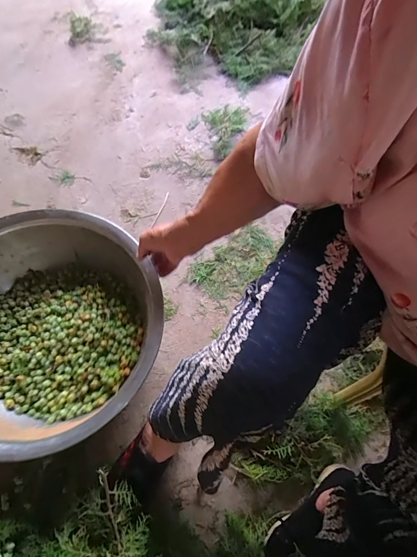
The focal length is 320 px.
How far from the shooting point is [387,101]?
0.204 metres

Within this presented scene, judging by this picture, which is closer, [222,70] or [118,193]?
[118,193]

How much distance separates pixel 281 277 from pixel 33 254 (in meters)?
0.601

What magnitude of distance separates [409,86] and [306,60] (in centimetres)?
10.3

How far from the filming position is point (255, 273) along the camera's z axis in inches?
30.73

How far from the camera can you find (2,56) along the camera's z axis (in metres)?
1.080

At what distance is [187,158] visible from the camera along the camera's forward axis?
0.942m

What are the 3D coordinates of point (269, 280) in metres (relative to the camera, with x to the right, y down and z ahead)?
(0.057, 0.004, 0.301)

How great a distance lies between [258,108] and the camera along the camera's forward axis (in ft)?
3.444

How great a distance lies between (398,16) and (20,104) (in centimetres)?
109.2

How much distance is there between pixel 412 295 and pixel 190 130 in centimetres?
87.7

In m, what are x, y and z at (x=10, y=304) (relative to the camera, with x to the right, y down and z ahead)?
(-0.432, 0.061, 0.676)

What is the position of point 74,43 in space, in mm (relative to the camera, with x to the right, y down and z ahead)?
(-454, -772, 1143)

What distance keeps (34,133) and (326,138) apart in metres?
0.942

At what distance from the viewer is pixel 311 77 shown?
10.33 inches

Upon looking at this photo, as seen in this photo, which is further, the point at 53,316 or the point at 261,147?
the point at 53,316

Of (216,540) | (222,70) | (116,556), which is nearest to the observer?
(116,556)

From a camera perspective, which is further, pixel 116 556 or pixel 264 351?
pixel 116 556

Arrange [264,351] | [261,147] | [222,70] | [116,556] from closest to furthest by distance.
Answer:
1. [264,351]
2. [261,147]
3. [116,556]
4. [222,70]

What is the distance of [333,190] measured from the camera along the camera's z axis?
0.881 ft

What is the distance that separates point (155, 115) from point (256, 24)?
0.520 meters

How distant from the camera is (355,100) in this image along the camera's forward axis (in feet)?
0.728

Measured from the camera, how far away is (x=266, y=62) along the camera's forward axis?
1.134 metres
